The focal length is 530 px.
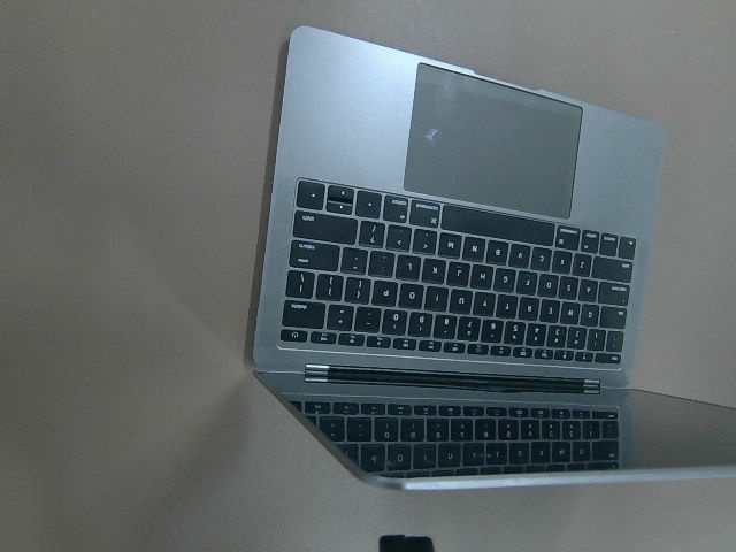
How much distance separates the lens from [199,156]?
0.32 metres

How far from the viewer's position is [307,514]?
0.35 metres

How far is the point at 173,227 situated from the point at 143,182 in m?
0.03

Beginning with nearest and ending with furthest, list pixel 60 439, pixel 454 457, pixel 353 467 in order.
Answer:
pixel 353 467, pixel 454 457, pixel 60 439

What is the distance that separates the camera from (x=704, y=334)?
1.535 ft

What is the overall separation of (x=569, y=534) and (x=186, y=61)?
0.44 m

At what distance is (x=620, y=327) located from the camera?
0.42 metres

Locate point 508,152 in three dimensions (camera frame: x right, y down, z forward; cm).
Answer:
(9.9, -9.0, 37.8)

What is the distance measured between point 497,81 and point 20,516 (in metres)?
0.40

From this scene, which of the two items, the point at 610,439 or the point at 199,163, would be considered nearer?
the point at 610,439

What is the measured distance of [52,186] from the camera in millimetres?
292

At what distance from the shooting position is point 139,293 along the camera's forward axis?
12.20 inches

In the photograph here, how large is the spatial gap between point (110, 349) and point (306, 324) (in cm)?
11.3

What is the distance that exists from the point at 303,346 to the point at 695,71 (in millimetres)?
398

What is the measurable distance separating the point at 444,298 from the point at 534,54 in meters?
0.19

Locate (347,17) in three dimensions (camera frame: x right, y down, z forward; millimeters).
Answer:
(-13, -167, 342)

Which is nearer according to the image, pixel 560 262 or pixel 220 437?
pixel 220 437

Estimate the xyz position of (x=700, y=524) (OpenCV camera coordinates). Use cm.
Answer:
(30.1, 22.3, 48.1)

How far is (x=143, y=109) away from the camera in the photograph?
0.30 m

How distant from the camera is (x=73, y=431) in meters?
0.30

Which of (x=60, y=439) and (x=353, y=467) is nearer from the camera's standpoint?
(x=353, y=467)

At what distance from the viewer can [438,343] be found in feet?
1.21

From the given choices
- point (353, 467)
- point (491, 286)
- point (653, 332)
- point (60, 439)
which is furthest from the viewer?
point (653, 332)
